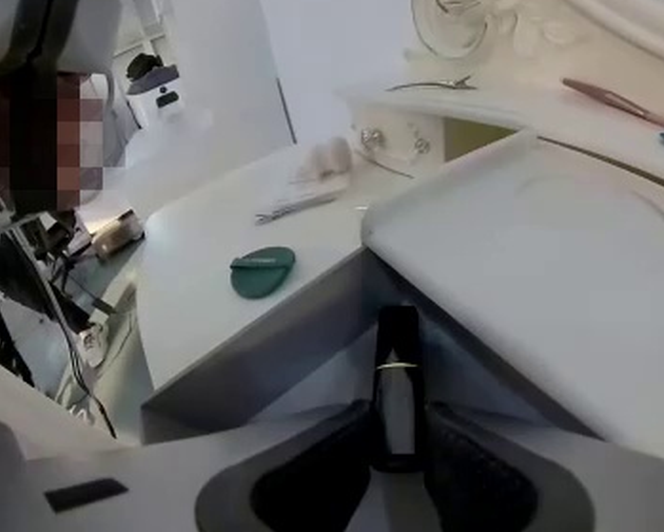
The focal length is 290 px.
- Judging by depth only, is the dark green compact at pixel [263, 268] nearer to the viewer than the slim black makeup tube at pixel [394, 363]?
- No
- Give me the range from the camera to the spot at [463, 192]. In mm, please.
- About 125 millimeters
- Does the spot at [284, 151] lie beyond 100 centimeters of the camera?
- No
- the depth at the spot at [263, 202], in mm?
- About 337 millimeters
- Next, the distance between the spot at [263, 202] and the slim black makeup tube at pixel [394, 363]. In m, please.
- About 0.272 meters
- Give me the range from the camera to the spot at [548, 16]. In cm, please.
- About 16.2 centimeters
